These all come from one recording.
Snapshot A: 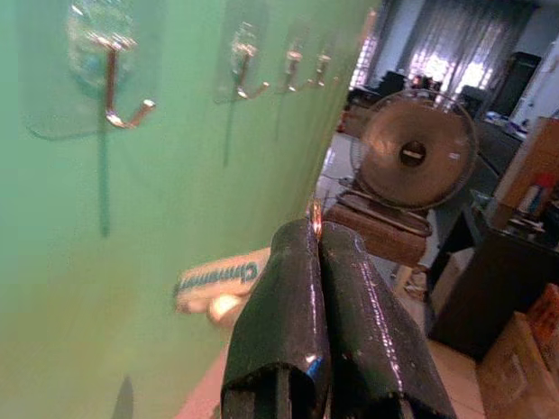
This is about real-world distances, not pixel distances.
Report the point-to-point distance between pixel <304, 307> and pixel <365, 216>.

124.2 cm

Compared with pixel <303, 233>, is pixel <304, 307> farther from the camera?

no

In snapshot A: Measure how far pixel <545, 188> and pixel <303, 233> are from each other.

132.2 cm

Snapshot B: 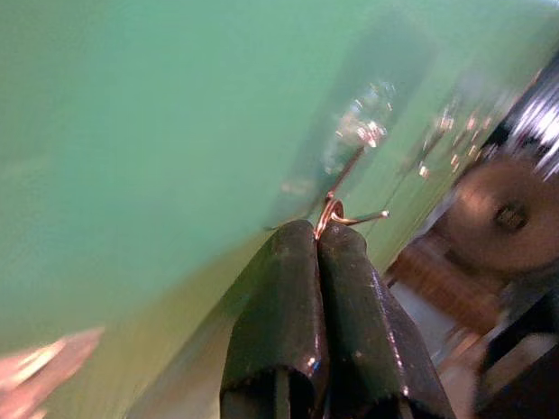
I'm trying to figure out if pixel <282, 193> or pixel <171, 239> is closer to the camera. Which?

pixel <171, 239>

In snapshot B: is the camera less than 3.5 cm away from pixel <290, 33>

no

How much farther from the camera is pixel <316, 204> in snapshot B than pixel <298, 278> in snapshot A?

4.4 cm

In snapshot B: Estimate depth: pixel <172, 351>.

9.9 cm

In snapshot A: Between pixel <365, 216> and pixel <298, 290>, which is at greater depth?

pixel <365, 216>

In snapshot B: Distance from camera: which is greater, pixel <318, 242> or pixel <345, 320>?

pixel <318, 242>

